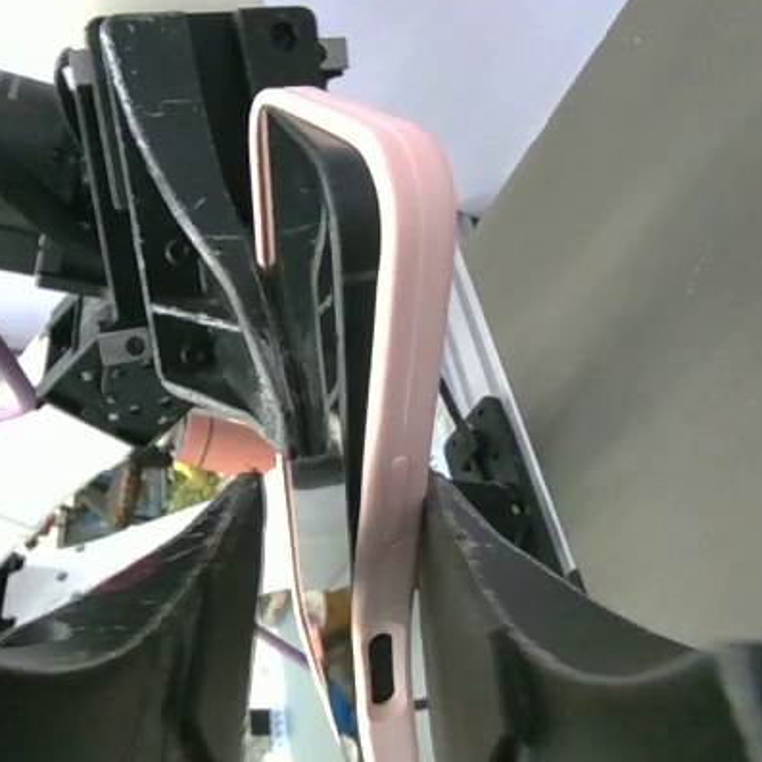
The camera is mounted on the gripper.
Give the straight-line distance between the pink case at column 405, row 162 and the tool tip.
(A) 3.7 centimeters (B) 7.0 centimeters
B
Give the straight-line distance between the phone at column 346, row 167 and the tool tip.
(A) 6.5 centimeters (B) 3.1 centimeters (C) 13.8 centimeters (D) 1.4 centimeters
A
